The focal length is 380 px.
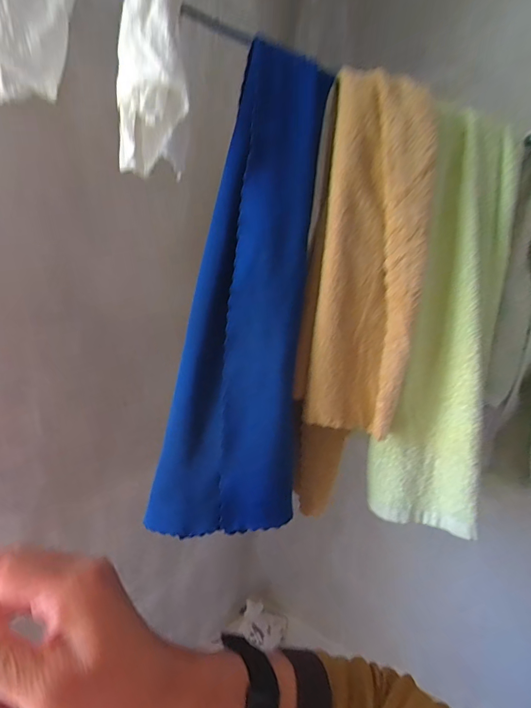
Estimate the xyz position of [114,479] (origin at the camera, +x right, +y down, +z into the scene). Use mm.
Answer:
(-211, 175, 535)

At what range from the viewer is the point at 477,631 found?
74.2 cm

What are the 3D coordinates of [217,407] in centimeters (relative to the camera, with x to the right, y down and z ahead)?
(-4.0, 4.5, 31.9)

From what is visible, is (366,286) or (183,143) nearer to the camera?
(183,143)

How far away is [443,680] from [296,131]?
3.295 ft

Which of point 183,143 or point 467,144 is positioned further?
point 467,144

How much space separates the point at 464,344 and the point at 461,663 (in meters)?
0.770

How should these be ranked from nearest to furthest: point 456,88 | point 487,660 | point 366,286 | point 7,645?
point 7,645 → point 366,286 → point 456,88 → point 487,660

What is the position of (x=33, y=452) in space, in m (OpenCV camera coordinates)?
(-0.257, 0.109, 0.423)

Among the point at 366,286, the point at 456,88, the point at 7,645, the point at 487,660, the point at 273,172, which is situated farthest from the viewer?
the point at 487,660

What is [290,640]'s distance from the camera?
3.055ft

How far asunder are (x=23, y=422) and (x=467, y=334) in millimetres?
452

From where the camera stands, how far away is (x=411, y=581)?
80.7 centimetres

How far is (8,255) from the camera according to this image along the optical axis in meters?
0.361

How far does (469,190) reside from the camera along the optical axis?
34.2 centimetres

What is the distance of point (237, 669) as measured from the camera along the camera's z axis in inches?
9.99

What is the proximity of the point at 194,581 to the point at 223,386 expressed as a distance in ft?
2.037

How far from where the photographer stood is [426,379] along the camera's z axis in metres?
0.365

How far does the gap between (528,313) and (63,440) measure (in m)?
0.541

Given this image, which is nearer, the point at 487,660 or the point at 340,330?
the point at 340,330

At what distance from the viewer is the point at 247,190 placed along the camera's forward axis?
0.986 ft

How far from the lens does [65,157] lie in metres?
0.376

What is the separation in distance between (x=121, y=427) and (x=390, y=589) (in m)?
0.690
